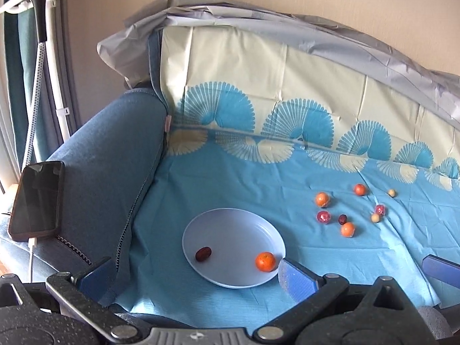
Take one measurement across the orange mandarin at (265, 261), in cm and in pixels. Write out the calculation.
True span: about 3.7 cm
Endpoints: (265, 251), (265, 272)
Span in pixels = 272 - 251 = 21 px
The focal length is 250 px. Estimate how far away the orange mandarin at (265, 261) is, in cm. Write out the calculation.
Distance from the camera = focal length * true span / span in pixels = 250 * 3.7 / 21 = 44.0 cm
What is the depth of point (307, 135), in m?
0.785
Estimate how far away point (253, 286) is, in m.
0.382
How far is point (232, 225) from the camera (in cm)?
51.5
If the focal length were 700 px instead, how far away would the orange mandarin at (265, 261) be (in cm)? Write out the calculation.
Distance from the camera = focal length * true span / span in pixels = 700 * 3.7 / 21 = 123.3 cm
